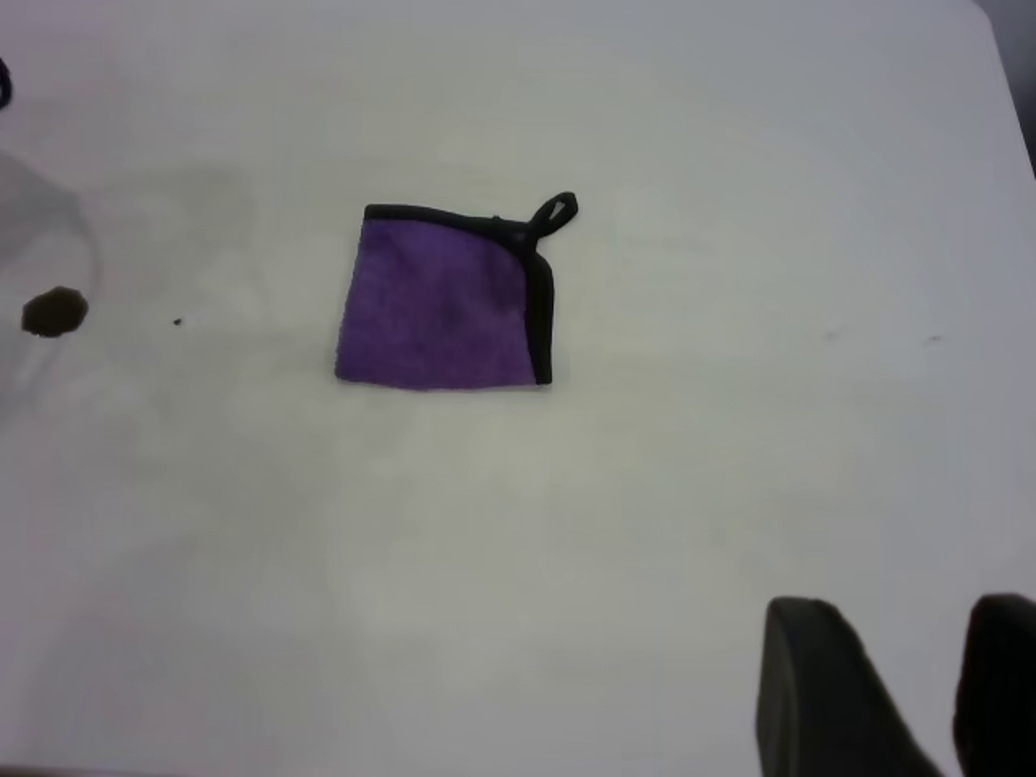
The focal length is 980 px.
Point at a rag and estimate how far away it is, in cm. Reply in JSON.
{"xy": [441, 305], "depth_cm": 55.2}
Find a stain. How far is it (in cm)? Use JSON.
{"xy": [57, 311], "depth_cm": 56.2}
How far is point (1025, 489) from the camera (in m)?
0.514
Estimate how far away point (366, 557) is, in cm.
48.8
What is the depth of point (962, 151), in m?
0.638
